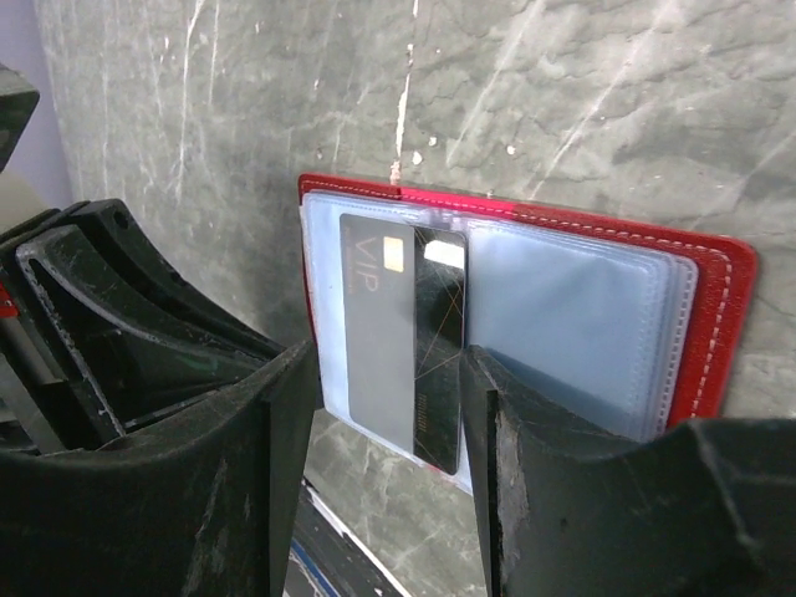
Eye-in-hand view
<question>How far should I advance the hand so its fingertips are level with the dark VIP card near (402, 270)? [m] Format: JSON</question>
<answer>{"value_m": 0.028}</answer>
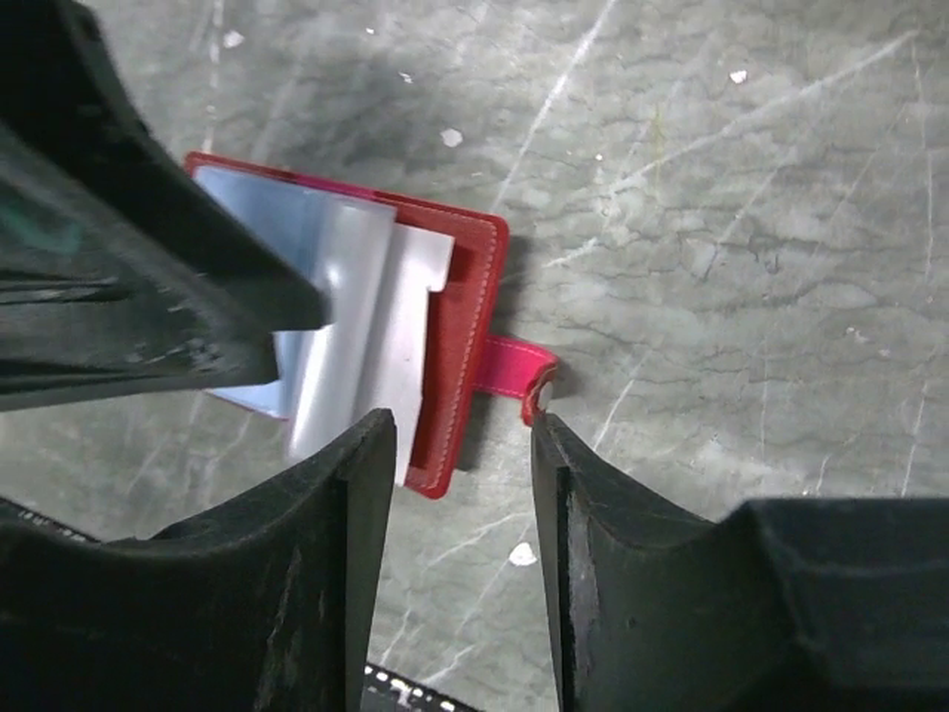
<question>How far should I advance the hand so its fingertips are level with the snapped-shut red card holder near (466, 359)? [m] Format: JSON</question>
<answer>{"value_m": 0.044}</answer>
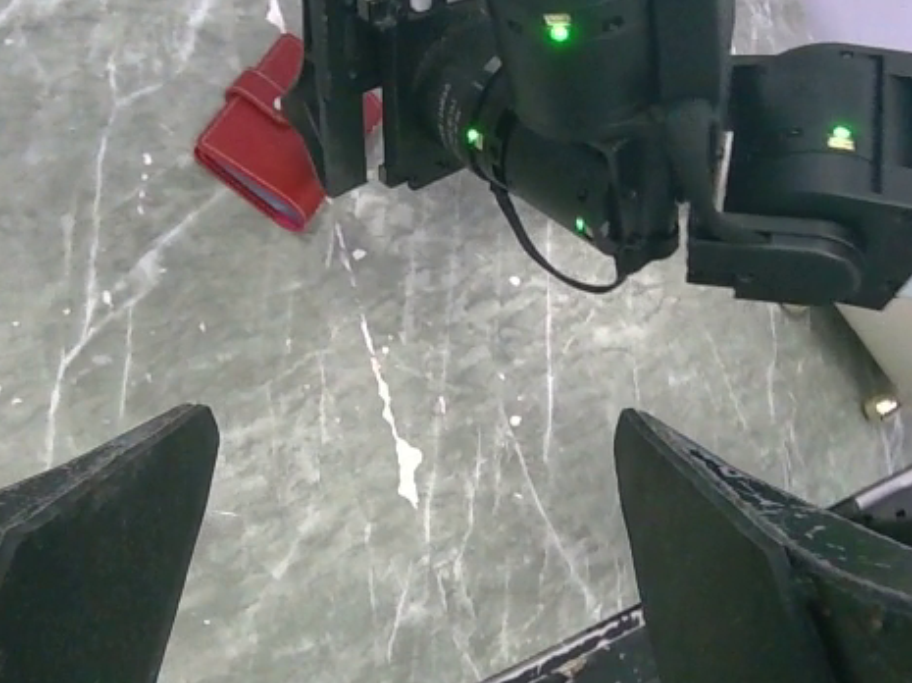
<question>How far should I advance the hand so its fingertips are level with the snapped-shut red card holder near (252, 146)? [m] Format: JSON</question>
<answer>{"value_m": 0.265}</answer>
